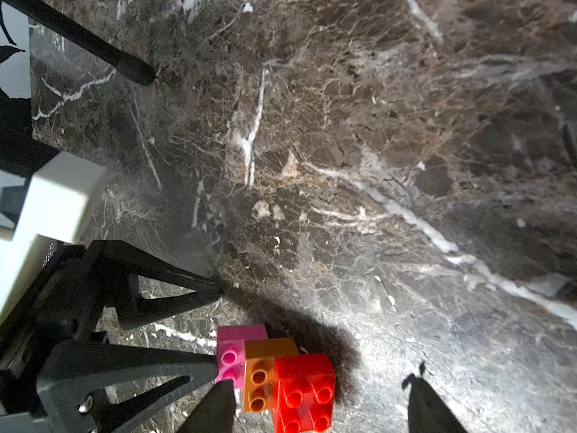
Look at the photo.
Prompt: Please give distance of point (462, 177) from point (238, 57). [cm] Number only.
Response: 16.1

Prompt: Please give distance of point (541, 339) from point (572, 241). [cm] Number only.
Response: 3.9

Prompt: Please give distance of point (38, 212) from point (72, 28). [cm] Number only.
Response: 16.8

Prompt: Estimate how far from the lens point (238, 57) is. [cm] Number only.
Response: 21.0

